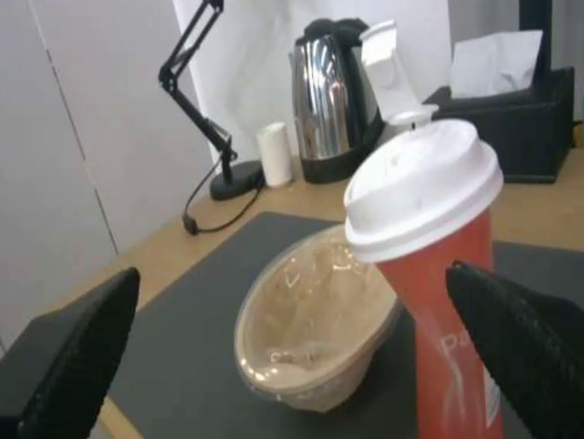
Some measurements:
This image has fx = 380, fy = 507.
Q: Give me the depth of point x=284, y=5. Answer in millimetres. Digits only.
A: 935
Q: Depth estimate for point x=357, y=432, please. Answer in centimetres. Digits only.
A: 33.5
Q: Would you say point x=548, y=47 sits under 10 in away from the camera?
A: No.
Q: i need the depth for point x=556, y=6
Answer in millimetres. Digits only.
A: 884
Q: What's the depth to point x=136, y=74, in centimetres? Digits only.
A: 123.6
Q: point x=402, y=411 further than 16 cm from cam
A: Yes.
